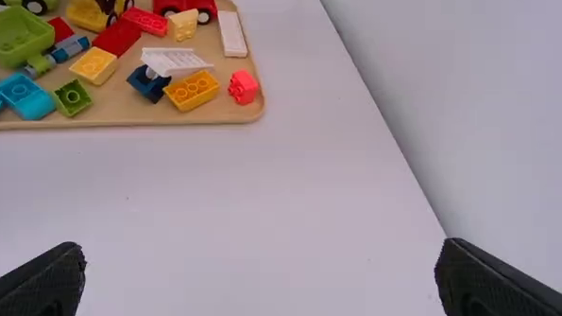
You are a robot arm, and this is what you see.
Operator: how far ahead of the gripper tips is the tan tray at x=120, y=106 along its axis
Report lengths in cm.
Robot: About 33 centimetres.
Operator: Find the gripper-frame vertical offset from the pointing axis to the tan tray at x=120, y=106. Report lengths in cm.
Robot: Down by 10 centimetres.
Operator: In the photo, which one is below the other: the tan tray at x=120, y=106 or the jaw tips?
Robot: The jaw tips.
